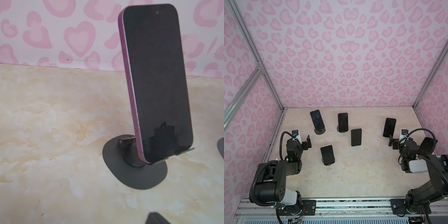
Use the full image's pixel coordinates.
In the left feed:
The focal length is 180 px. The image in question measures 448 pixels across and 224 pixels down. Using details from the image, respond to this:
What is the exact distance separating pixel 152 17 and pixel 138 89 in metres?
0.069

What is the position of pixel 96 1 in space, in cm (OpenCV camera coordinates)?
(-3.6, -21.6, 38.6)

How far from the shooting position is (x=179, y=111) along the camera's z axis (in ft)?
0.710

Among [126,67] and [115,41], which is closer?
[126,67]

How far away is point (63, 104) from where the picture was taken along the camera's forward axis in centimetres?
31.6

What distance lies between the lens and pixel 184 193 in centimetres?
24.4

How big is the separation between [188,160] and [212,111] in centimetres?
14.6

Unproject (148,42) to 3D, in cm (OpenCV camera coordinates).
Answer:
(3.3, -6.3, 19.5)

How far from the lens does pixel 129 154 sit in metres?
0.259

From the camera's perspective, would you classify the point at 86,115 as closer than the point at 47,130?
No

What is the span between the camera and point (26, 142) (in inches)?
9.25

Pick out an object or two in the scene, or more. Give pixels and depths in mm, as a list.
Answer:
- purple-edged phone [156,82]: 201 mm

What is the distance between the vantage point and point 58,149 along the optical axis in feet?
0.787

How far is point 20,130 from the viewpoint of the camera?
0.812 ft

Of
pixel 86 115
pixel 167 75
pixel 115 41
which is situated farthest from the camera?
pixel 115 41

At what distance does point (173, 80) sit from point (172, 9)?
0.224 ft

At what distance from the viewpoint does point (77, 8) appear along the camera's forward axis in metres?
0.384

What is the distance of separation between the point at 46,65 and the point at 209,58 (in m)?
0.401
